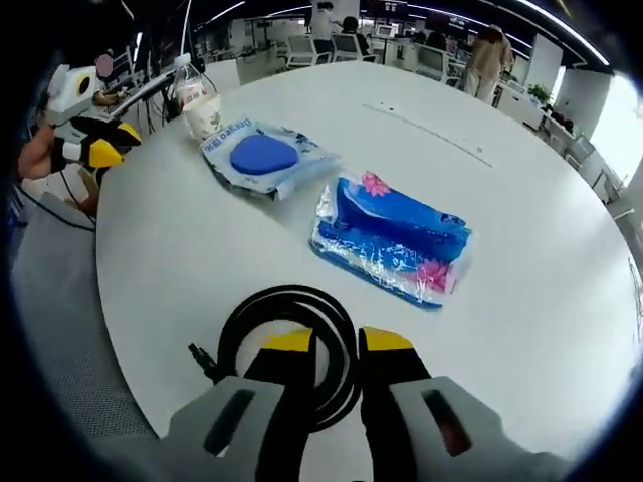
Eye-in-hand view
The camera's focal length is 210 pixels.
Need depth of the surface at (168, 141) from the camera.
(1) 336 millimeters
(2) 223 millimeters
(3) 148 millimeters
(1) 336 millimeters
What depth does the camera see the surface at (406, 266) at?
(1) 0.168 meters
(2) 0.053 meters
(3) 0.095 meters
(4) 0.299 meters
(1) 0.168 meters
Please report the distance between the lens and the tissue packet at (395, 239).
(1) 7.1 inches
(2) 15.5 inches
(1) 7.1 inches
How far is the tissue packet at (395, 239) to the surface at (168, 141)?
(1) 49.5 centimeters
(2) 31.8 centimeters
(1) 49.5 centimeters
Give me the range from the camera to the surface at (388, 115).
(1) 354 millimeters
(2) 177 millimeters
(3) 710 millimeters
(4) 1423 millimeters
(1) 354 millimeters
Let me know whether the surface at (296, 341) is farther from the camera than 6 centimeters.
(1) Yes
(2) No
(1) Yes
